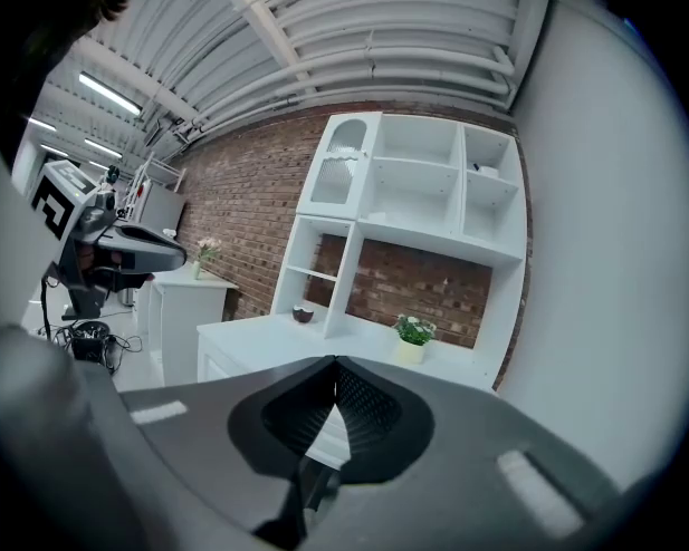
### At what distance from the camera does the surface at (329, 160) appear, in centimetres? Digits only.
72.5

### Distance of the surface at (354, 389) from the lens, in centimetres? Digits only.
7.7

### How far from the camera would you say the surface at (417, 261) is, in centimetres? Digits only.
88.7

### Taking 200 centimeters as the threshold, is the surface at (352, 142) beyond it from the camera? Write 1 for yes and 0 for no.
0

### Can you tell how far the surface at (323, 164) is from the camera, in centimetres? Digits only.
73.4

### Compute the depth of the surface at (338, 224) in camera coordinates. Report lengths in centimetres. Digits only.
71.9

